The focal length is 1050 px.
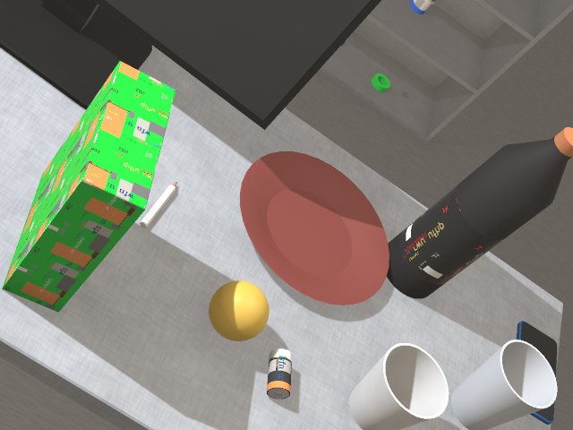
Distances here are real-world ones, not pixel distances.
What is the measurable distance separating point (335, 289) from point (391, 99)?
1.810 meters

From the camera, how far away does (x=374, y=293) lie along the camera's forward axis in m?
1.316

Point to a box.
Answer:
[91,188]

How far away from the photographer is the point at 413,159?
296.5cm

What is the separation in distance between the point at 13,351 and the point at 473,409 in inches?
22.14

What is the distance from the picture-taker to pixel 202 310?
1180 millimetres

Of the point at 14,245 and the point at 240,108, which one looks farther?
the point at 240,108

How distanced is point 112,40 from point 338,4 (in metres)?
0.327

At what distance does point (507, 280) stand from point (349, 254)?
0.285m

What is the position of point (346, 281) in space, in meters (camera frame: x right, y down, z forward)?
(0.074, 0.083, 1.315)

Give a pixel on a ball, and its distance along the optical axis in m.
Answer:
(238, 311), 1.130 m

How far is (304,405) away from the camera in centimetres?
118.7

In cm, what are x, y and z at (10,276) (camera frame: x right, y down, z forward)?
(-27.3, 6.1, 104.1)

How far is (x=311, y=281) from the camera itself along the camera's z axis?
4.203ft

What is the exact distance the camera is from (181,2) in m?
1.199

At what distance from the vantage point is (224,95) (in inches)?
49.86

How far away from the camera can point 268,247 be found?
127.0cm

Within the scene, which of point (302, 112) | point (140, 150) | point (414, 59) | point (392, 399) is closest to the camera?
point (140, 150)

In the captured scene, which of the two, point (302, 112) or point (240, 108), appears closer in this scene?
point (240, 108)
